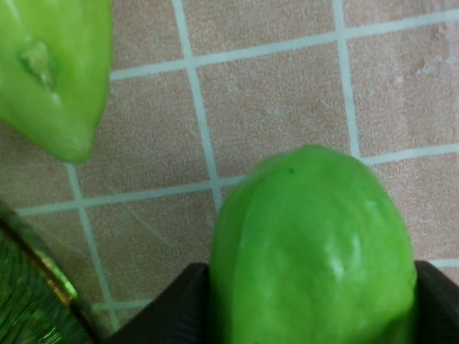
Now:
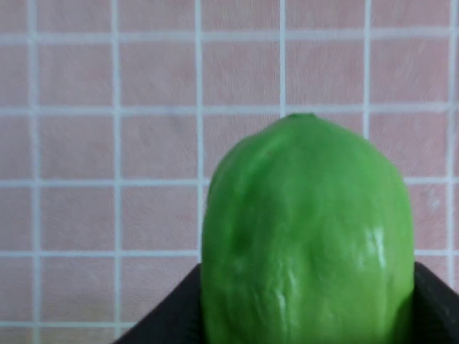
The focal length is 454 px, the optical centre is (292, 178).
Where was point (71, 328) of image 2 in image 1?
out of view
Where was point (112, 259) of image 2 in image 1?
out of view
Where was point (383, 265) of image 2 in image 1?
moved
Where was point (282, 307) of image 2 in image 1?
moved
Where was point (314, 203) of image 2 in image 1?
moved
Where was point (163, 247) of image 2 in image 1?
out of view
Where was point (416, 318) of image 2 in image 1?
on the gripper
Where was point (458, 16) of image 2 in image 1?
out of view
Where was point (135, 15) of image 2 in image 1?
out of view
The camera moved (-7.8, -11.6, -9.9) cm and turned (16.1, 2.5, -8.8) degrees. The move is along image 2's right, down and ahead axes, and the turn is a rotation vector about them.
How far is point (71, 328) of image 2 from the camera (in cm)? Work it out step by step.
In image 1: out of view, so can't triangulate
Depth by eye ~ 24.6 cm
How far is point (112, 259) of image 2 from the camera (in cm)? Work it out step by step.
In image 1: out of view, so can't triangulate
Depth by eye ~ 24.6 cm
